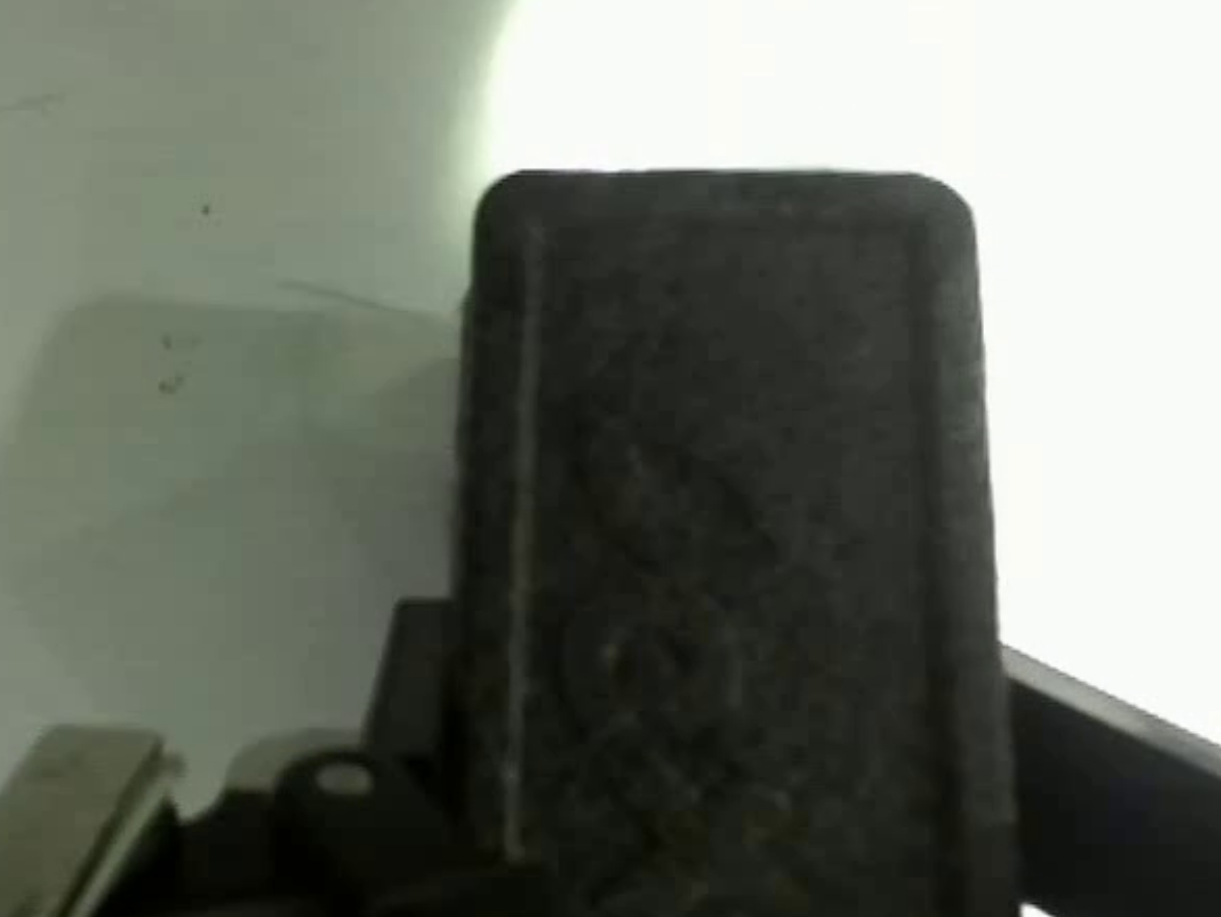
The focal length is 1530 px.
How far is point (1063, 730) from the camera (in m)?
0.137
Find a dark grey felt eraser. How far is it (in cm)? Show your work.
Pixel: (724, 576)
Endpoints: (459, 606), (993, 576)
Size in the image = √((993 - 459)² + (606 - 576)²) = 535 px
Actual size ≈ 5.0 cm
Depth = focal length × actual size / size in the image = 1530 × 5.0 / 535 = 14.3 cm
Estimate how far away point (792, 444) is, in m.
0.146
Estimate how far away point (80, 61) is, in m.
0.200
